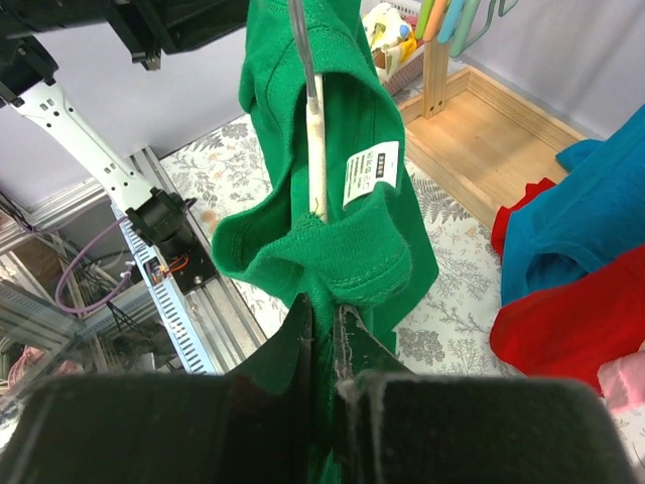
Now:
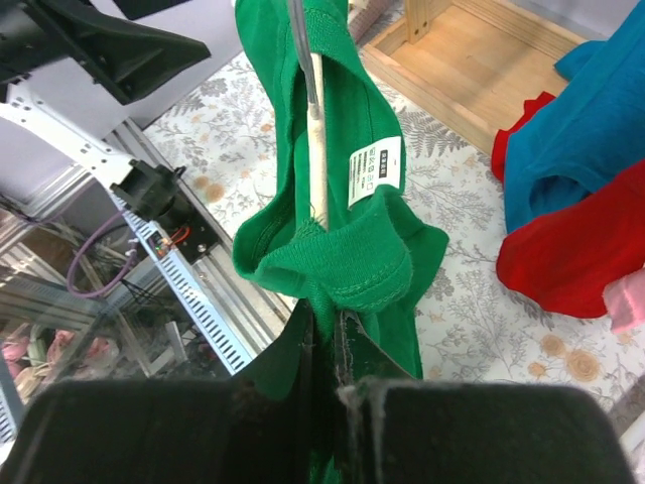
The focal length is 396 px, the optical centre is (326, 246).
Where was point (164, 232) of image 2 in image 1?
[163, 259]
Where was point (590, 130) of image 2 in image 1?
[592, 213]
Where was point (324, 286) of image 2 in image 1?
moved
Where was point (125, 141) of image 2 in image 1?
[141, 167]
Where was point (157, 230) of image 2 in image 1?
[156, 256]
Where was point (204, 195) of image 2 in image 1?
[208, 228]
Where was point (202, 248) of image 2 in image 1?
[198, 280]
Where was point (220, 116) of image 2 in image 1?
[236, 157]
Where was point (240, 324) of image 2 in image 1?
[224, 362]
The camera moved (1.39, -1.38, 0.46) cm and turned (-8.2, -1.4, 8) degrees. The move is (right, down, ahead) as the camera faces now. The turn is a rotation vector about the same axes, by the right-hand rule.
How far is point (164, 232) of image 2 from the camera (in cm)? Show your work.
Same point in image 1: (163, 259)
Lens distortion: small
With the camera's turn undone = (163, 259) rotated by (8.2, 1.4, -8) degrees = (173, 224)
Shift in x = 173 - 164 = 9 px, too small to triangulate
Depth by eye ≈ 73.0 cm
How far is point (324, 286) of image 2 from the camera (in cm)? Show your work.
Same point in image 1: it moved, so can't triangulate
Depth by eye ≈ 12.5 cm
